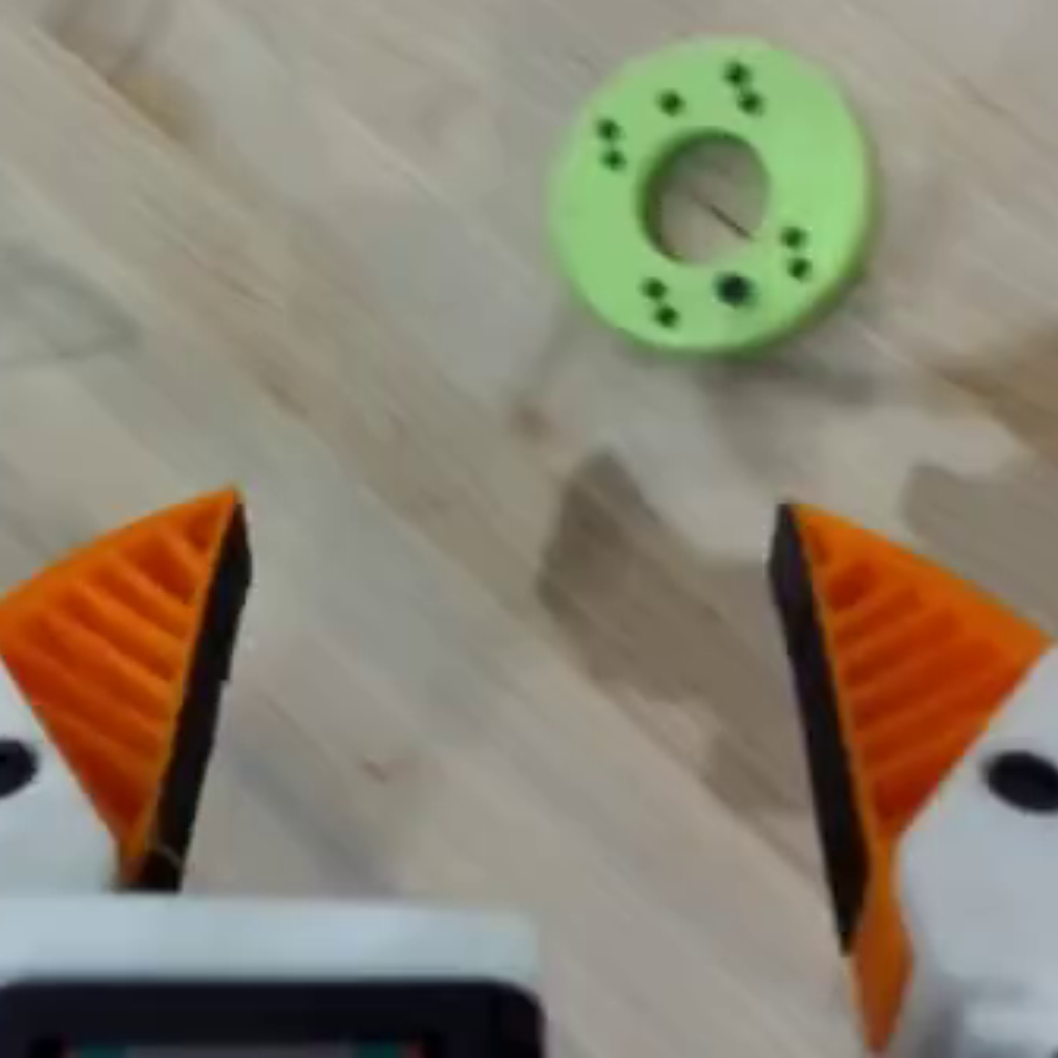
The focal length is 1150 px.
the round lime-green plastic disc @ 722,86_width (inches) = 3
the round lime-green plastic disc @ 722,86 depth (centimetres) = 32
